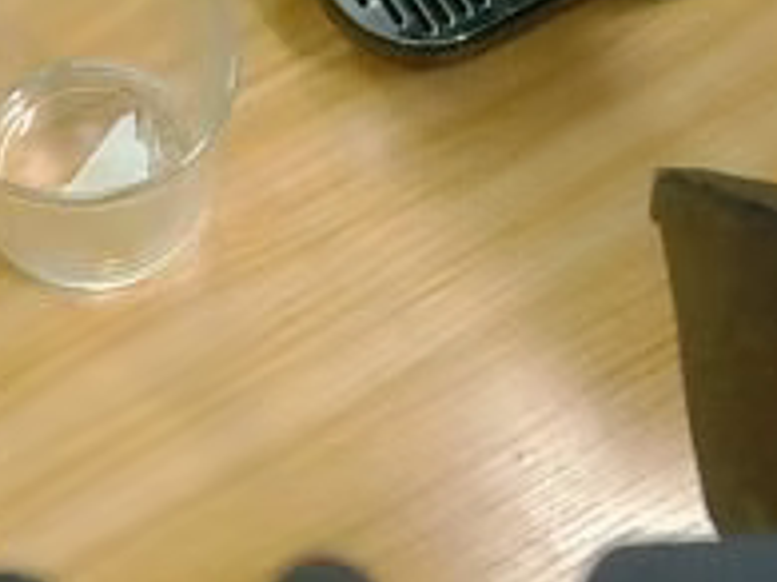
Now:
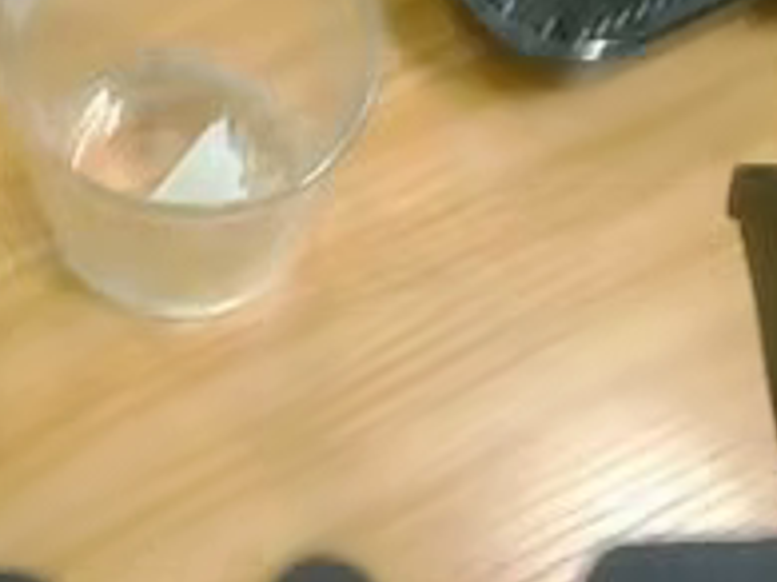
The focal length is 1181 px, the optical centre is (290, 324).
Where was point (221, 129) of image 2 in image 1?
[129, 122]
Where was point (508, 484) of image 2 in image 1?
[388, 419]
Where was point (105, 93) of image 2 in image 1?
[20, 101]
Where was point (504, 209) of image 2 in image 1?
[380, 179]
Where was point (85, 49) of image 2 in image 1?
out of view
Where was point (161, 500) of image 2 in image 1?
[86, 446]
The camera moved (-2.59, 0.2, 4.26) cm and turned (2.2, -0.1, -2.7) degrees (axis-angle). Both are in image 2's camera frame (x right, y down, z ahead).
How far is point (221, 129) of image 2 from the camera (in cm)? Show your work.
Same point in image 1: (129, 122)
Lens distortion: small
Corrected for the turn = (129, 122) rotated by (-2.2, 0.1, 2.7) degrees = (141, 161)
Shift in x = 141 - 221 = -80 px
Pixels from centre = 141 - 290 = -149 px
Depth = (focal length · move right - pixels from centre · move ahead) / shift = (1181 · (-2.59) - (-149) · 4.26) / (-80) = (-3058.79 - (-634.74)) / (-80) = -2424.05 / (-80) = 30.3 cm
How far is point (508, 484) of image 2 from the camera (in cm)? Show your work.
Same point in image 1: (388, 419)
Lens distortion: small
Corrected for the turn = (388, 419) rotated by (-2.2, 0.1, 2.7) degrees = (385, 469)
Shift in x = 385 - 508 = -123 px
Pixels from centre = 385 - 290 = 95 px
Depth = (focal length · move right - pixels from centre · move ahead) / shift = (1181 · (-2.59) - 95 · 4.26) / (-123) = (-3058.79 - 404.7) / (-123) = -3463.49 / (-123) = 28.2 cm
